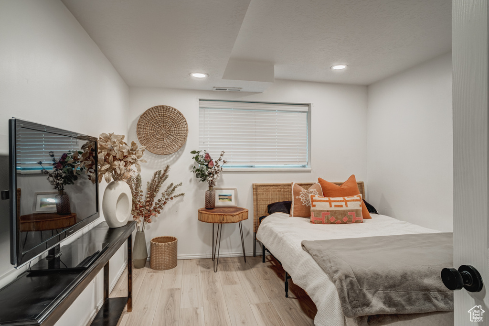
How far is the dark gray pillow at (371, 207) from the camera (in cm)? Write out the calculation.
Endpoints: (362, 199), (378, 213)
Real size ~ 27.3 cm
Size in pixels = sqrt((378 - 362)**2 + (213 - 199)**2) = 21 px
Focal length ~ 280 px
Distance from the camera = focal length * real size / size in pixels = 280 * 27.3 / 21 = 364.0 cm
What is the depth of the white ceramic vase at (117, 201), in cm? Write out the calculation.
Endpoints: (117, 181), (117, 227)
Real size ~ 34.5 cm
Size in pixels = 227 - 181 = 46 px
Distance from the camera = focal length * real size / size in pixels = 280 * 34.5 / 46 = 210.0 cm
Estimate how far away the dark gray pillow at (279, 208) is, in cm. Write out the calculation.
Endpoints: (267, 207), (290, 207)
Real size ~ 30.4 cm
Size in pixels = 290 - 267 = 23 px
Distance from the camera = focal length * real size / size in pixels = 280 * 30.4 / 23 = 370.1 cm
